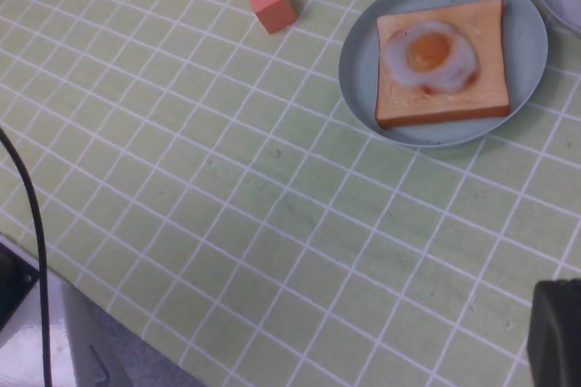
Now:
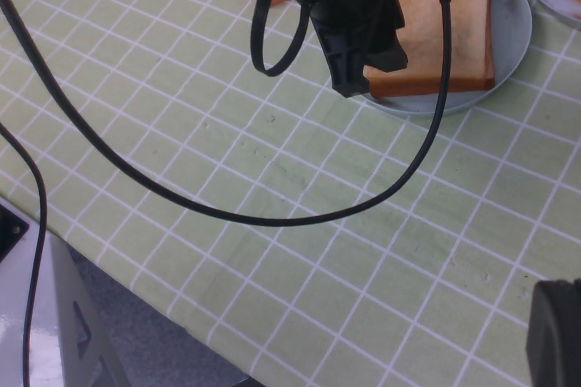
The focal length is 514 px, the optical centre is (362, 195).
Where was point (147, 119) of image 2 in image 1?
[152, 157]
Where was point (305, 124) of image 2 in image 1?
[312, 158]
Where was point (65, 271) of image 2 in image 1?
[79, 316]
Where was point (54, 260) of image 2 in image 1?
[66, 306]
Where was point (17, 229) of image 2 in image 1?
[29, 277]
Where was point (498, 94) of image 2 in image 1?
[515, 120]
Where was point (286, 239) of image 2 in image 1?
[296, 283]
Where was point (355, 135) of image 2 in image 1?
[364, 169]
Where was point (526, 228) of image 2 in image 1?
[549, 269]
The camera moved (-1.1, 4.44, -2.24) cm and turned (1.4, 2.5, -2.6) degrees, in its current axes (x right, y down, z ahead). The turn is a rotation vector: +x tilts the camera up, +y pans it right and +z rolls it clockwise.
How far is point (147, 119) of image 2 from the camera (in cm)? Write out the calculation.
Same point in image 1: (152, 157)
Lens distortion: small
Without the rotation = (152, 157) rotated by (-1.4, -2.5, 2.6) degrees = (127, 159)
Disparity in y = 159 − 119 = 40 px
Pixels from centre = 159 − 195 = -36 px
Depth = (focal length × move down − pixels from centre × move ahead) ÷ disparity = (514 × 4.44 − (-36) × (-2.24)) ÷ 40 = (2282.16 − 80.64) ÷ 40 = 2201.52 ÷ 40 = 55.0 cm
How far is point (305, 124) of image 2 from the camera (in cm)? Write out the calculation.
Same point in image 1: (312, 158)
Lens distortion: small
Without the rotation = (312, 158) rotated by (-1.4, -2.5, 2.6) degrees = (291, 168)
Disparity in y = 168 − 124 = 44 px
Pixels from centre = 168 − 195 = -27 px
Depth = (focal length × move down − pixels from centre × move ahead) ÷ disparity = (514 × 4.44 − (-27) × (-2.24)) ÷ 44 = (2282.16 − 60.48) ÷ 44 = 2221.68 ÷ 44 = 50.5 cm
